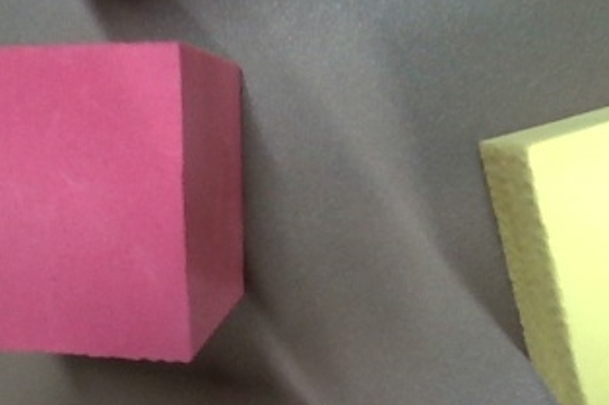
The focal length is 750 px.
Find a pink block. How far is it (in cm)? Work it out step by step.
Location: (70, 171)
Opposite edges: (60, 46), (65, 350)
Span in pixels = sqrt((65 - 60)^2 + (350 - 46)^2) = 304 px
Actual span ≈ 5.7 cm
Distance from the camera = focal length * actual span / span in pixels = 750 * 5.7 / 304 = 14.1 cm
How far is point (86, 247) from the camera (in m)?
0.14
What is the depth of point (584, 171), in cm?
12.8
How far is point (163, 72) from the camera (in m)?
0.13
